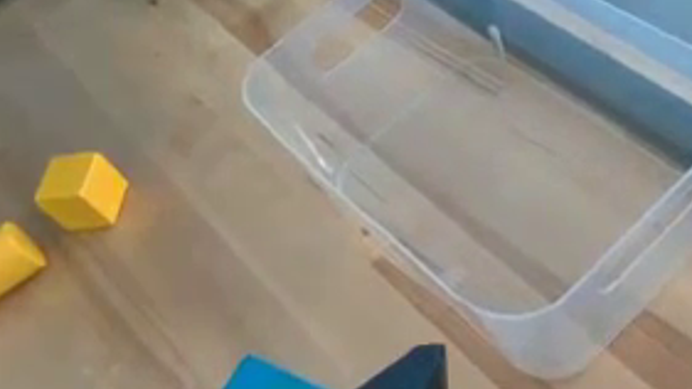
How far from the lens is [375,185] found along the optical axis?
0.429 m

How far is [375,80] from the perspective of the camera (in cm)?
47.3

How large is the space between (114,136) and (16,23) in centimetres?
16.5

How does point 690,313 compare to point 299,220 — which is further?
point 299,220

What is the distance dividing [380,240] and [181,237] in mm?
115

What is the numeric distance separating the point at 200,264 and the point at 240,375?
84 millimetres

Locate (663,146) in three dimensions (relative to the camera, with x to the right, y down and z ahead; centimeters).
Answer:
(15.3, -2.4, 36.9)

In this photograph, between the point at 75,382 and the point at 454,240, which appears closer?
the point at 454,240

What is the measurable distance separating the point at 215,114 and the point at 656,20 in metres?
1.295

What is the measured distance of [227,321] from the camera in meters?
0.414

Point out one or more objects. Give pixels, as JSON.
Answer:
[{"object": "clear tray", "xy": [570, 286]}]

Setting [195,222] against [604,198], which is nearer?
[604,198]

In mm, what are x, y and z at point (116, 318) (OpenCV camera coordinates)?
(-114, 64, 441)

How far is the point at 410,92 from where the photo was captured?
1.504 feet

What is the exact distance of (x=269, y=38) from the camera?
1.731 ft

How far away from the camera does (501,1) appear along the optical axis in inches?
15.82

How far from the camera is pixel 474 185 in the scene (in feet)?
1.331

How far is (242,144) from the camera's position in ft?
1.582
